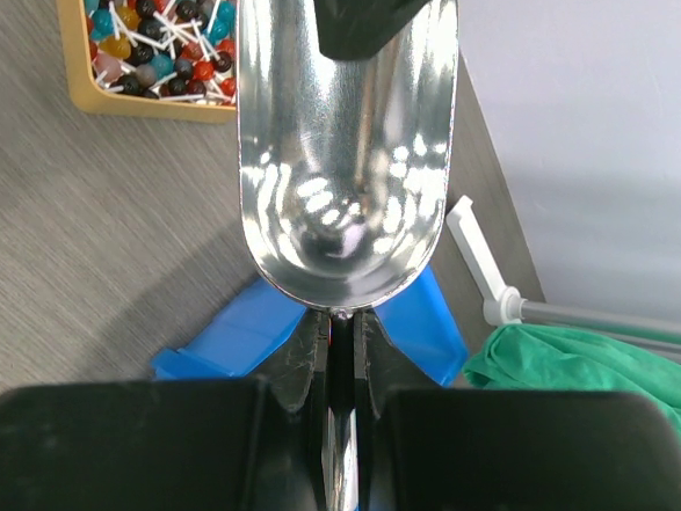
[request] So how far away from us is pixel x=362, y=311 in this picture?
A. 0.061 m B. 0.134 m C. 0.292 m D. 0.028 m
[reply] B
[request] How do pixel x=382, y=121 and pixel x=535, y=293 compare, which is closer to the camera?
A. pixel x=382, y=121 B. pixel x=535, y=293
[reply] A
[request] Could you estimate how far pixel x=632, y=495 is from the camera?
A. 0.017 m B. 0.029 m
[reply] B
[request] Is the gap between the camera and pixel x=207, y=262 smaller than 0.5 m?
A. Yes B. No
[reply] A
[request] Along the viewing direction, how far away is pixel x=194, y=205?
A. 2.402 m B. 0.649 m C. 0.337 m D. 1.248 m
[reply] C
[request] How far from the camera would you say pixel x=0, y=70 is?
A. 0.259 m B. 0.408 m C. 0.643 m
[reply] A
